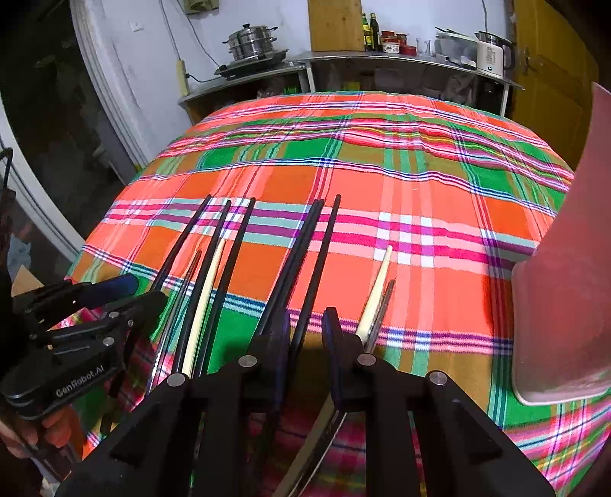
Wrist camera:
The camera depth at the spot at pixel (307, 318) is 12.8 cm.
Between the spot at pixel (446, 146) and the spot at pixel (222, 396), the one that lies farther from the camera is the spot at pixel (446, 146).
Measured from the camera, the farther of the spot at pixel (194, 196) and the spot at pixel (241, 211) is the spot at pixel (194, 196).
The camera depth at the spot at pixel (190, 203) is 21.1 cm.
Looking through the camera, the spot at pixel (115, 270) is about 18.2 cm away.
